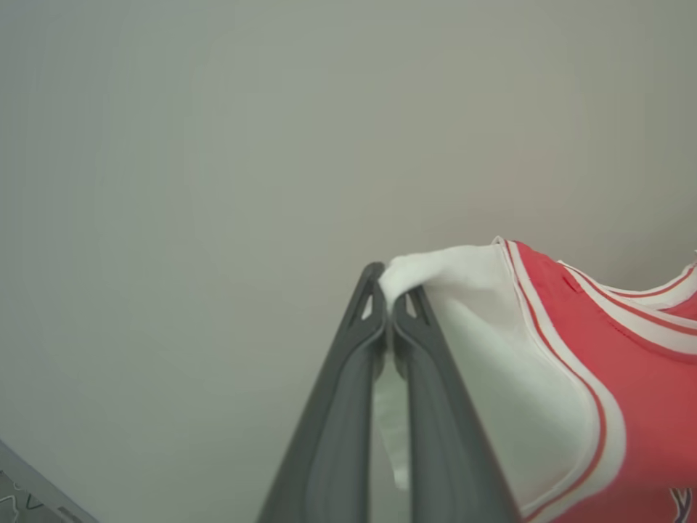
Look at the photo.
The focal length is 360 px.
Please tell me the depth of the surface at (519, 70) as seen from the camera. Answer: 314 mm
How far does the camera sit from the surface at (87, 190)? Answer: 314 mm
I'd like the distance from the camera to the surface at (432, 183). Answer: 346 mm
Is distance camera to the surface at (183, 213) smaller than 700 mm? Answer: yep
